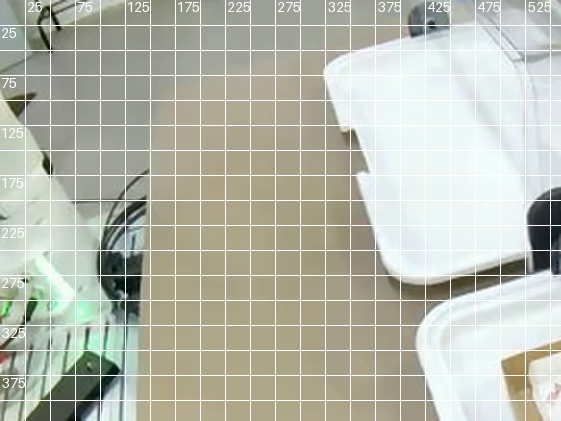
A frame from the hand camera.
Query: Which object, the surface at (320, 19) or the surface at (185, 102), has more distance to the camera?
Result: surface at (320, 19)
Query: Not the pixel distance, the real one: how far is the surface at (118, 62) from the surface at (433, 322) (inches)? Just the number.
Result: 130.9
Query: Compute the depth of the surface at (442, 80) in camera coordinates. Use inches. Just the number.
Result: 35.2
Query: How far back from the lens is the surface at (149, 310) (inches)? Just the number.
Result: 29.0
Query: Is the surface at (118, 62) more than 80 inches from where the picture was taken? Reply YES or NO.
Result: YES
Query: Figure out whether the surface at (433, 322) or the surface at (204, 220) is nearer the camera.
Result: surface at (433, 322)
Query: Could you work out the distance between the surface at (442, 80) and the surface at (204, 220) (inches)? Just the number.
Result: 13.4
